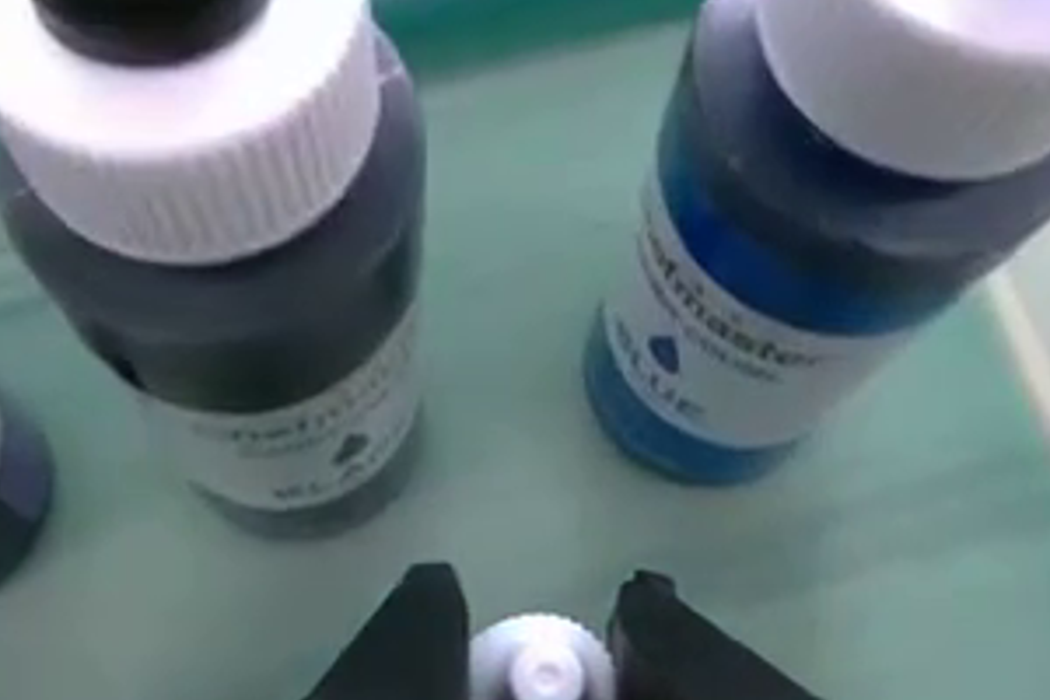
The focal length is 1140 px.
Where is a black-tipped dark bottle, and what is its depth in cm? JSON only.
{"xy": [187, 78], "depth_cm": 7.0}
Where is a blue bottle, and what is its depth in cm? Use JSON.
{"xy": [925, 22], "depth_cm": 7.4}
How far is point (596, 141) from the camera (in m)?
0.178
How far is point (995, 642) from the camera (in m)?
0.157
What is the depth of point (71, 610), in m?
0.154
